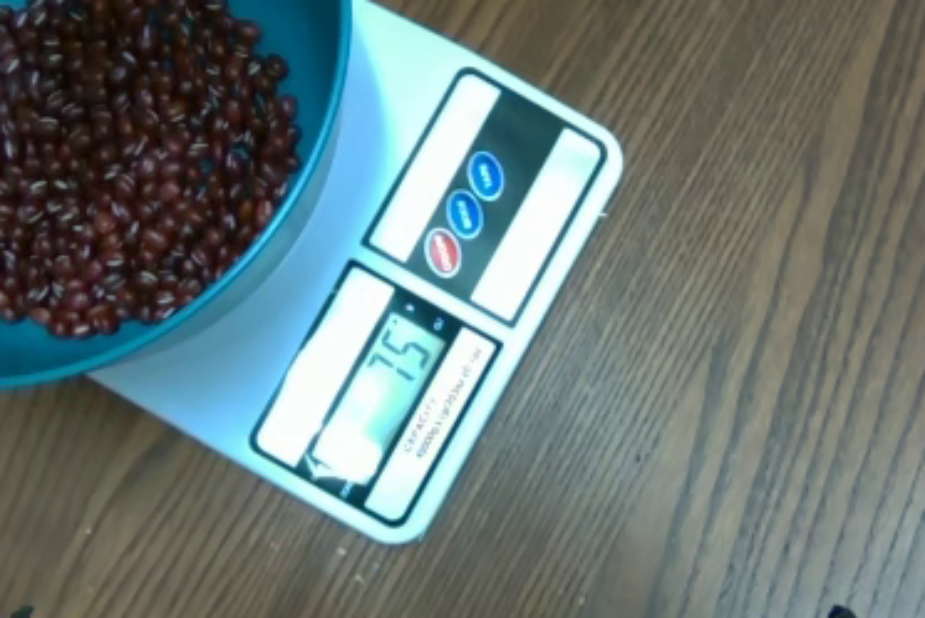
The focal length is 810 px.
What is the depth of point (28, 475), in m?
0.276
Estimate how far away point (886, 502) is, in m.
0.262
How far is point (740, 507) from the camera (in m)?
0.264
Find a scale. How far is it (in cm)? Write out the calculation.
Position in the image: (336, 383)
Endpoints: (251, 468), (485, 61)
Size in pixels = sqrt((485 - 251)^2 + (468 - 61)^2) = 469 px
True size: about 15.1 cm
Distance from the camera = focal length * true size / size in pixels = 810 * 15.1 / 469 = 26.1 cm
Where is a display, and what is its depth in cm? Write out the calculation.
Position in the image: (402, 356)
Endpoints: (334, 478), (417, 325)
Size in pixels = sqrt((417 - 334)^2 + (478 - 325)^2) = 174 px
True size: about 5.5 cm
Distance from the camera = focal length * true size / size in pixels = 810 * 5.5 / 174 = 25.6 cm
